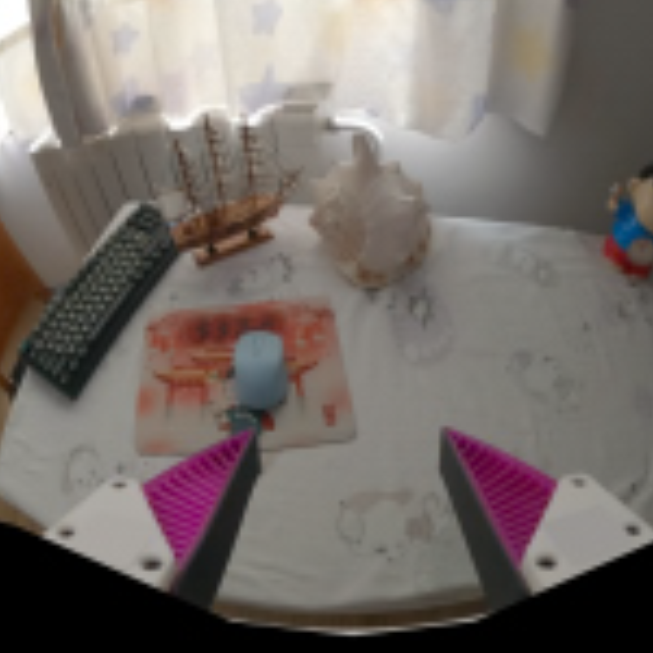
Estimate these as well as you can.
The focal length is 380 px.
Q1. how far away is the spot at (206, 302) from the camera in this shot
Tell me briefly.
A1. Estimated at 52.2 cm.

Q2. How far from the camera would you say the spot at (611, 533) is? Tell me briefly.
A2. The depth is 6.3 cm.

Q3. Is the spot at (341, 259) at less than 30 cm from the camera? Reply YES or NO.
A3. NO.

Q4. Length of the straight line joining the spot at (67, 97) and the spot at (341, 259)? Tell me briefly.
A4. My estimate is 69.4 cm.

Q5. how much behind the spot at (193, 245) is the spot at (642, 154)
Tell me briefly.
A5. I'd say 9.4 cm.

Q6. i need the depth for the spot at (67, 97)
Tell me briefly.
A6. Its depth is about 54.8 cm.

Q7. How far is the spot at (515, 19) from me, looking through this camera? Tell me briefly.
A7. Estimated at 47.0 cm.

